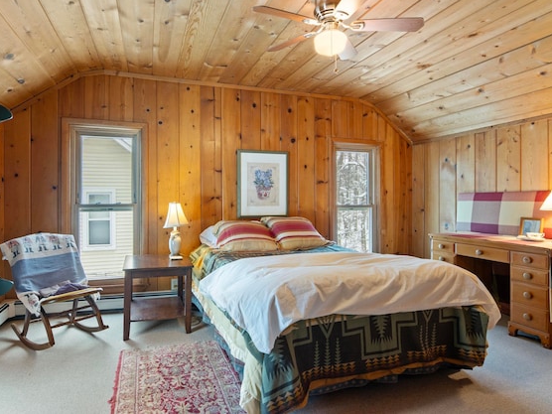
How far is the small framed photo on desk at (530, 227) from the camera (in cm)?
322.5
